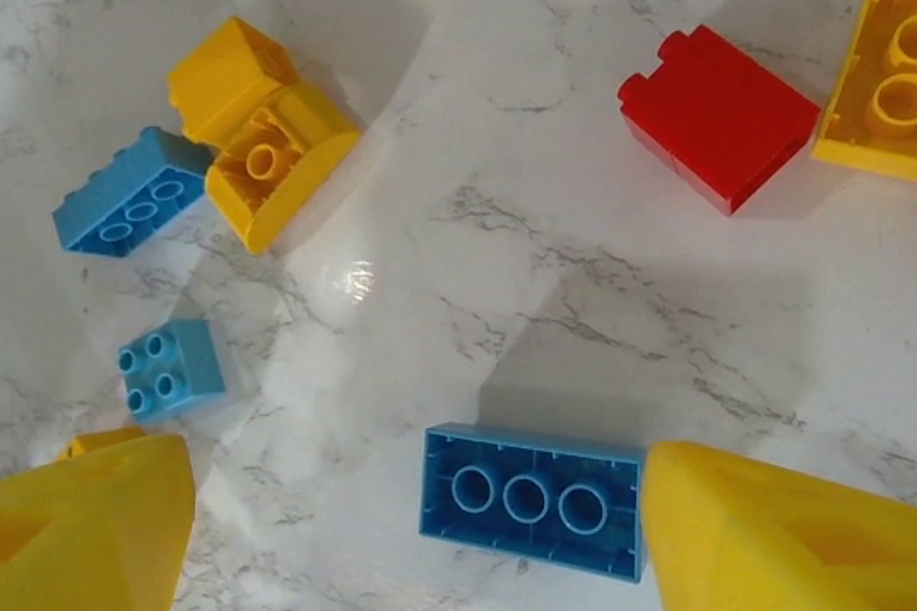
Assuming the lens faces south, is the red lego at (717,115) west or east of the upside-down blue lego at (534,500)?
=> west
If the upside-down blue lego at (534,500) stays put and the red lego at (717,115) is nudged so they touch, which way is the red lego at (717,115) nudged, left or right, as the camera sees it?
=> left
